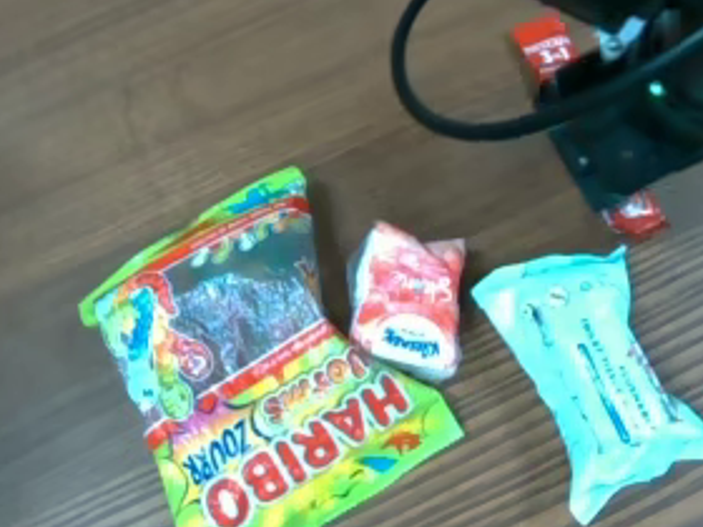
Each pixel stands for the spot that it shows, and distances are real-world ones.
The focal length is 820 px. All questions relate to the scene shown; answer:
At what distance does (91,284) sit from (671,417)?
30.6 centimetres

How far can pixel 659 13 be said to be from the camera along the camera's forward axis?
261 millimetres

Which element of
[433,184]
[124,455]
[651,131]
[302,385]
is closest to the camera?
[651,131]

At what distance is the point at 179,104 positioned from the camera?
49.3cm

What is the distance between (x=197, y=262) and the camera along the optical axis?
41.0 cm

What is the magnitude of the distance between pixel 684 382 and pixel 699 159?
0.13 meters

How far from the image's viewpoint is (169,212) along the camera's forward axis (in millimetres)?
467

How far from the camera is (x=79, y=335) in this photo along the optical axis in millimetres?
444

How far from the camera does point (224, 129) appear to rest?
0.48 m

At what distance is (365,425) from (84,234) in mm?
196

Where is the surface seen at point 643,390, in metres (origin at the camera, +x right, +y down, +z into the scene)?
(0.139, 0.060, 0.390)

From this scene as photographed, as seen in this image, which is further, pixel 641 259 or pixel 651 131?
pixel 641 259

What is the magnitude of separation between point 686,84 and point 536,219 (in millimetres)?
181

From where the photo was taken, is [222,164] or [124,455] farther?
[222,164]

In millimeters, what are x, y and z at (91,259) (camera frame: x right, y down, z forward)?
(-145, -3, 458)

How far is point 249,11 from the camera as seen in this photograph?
515mm

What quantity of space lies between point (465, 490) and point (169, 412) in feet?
0.49

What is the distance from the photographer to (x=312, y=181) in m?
0.47

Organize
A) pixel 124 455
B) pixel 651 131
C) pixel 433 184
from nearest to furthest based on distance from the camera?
pixel 651 131
pixel 124 455
pixel 433 184

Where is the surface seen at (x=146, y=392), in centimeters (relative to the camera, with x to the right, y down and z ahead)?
(-9.8, 6.1, 39.8)

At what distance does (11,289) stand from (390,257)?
21.2 centimetres

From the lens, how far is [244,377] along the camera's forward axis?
0.39 m

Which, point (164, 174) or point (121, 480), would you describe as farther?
point (164, 174)
